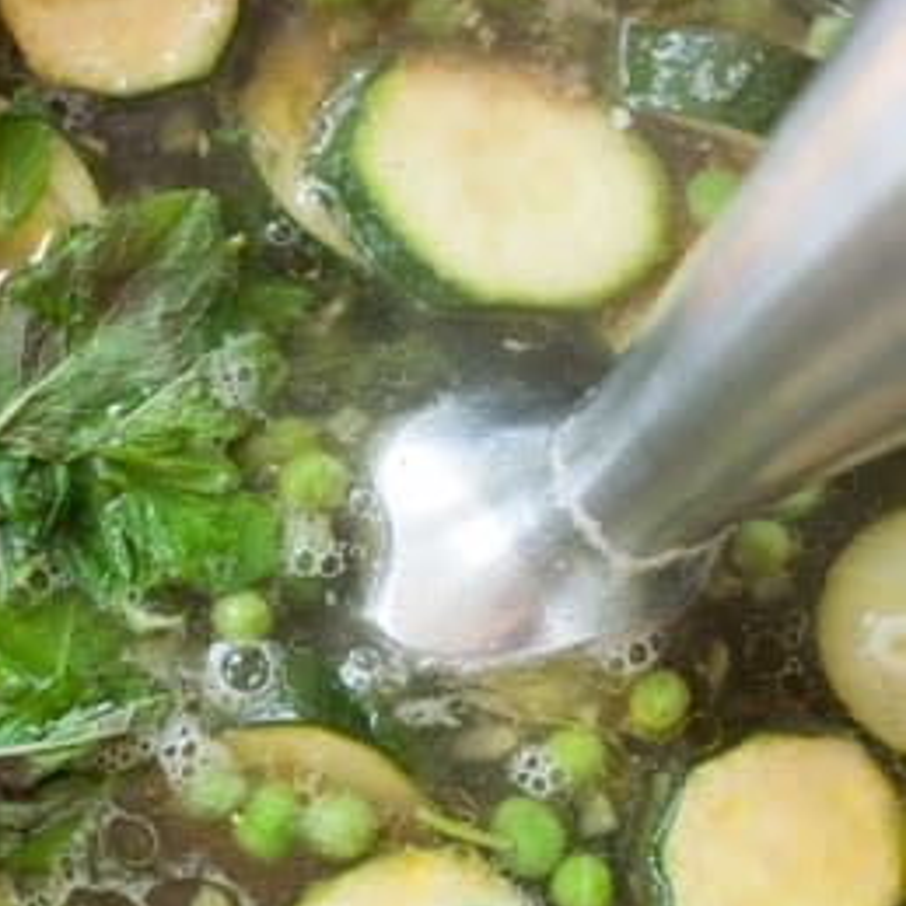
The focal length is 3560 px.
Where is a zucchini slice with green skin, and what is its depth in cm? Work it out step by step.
Pixel: (494, 183)
Edge pixels: (327, 127), (666, 239)
Apparent span = √((666 − 327)² + (239 − 127)²) = 357 px
Physical span ≈ 5.1 cm
Distance from the camera = focal length × physical span ÷ apparent span = 3560 × 5.1 ÷ 357 = 50.9 cm
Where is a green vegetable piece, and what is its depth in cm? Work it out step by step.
Pixel: (708, 75)
Edge pixels: (617, 61), (799, 89)
Apparent span = √((799 − 617)² + (89 − 61)²) = 184 px
Physical span ≈ 2.7 cm
Distance from the camera = focal length × physical span ÷ apparent span = 3560 × 2.7 ÷ 184 = 52.2 cm
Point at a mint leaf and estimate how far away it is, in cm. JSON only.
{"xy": [8, 166], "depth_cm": 50.8}
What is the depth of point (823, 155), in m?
0.379
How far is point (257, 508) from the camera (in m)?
0.502
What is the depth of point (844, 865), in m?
0.500
